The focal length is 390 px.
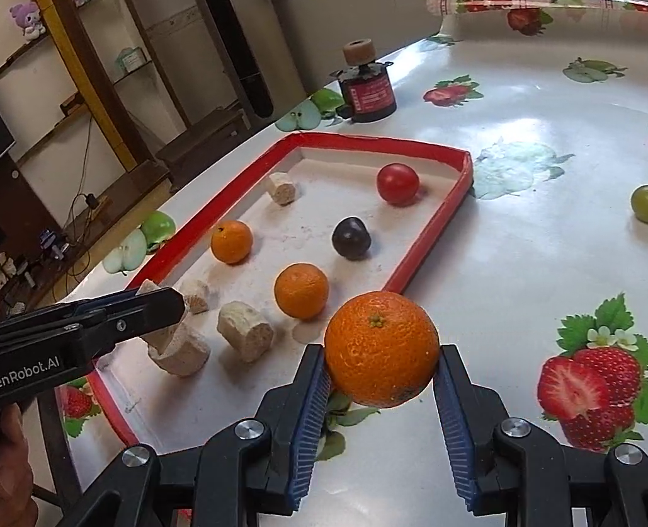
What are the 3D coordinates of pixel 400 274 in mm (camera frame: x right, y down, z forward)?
(43, 6, 215)

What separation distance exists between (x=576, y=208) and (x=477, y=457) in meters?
0.231

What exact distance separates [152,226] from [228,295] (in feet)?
0.527

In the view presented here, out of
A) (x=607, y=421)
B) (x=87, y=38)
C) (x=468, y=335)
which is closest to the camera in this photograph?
(x=607, y=421)

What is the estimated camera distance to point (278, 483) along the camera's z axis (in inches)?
2.60

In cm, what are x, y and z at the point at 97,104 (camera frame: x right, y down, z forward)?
(-118.4, -78.2, 161.8)

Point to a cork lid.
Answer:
(359, 52)

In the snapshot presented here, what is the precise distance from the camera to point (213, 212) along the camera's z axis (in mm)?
348

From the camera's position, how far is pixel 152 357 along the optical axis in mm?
232

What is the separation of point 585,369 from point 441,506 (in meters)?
0.099

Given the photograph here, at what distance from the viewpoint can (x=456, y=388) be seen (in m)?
0.089

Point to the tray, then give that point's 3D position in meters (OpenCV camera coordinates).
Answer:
[432, 225], at (0.065, -0.023, 0.228)

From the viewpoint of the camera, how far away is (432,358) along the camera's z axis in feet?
0.345

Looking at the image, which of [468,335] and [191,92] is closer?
[468,335]

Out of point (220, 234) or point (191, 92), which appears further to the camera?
point (191, 92)

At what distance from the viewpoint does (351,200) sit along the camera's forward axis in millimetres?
316

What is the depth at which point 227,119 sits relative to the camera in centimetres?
152.1

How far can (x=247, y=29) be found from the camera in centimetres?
163.8

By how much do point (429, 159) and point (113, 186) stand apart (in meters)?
2.042
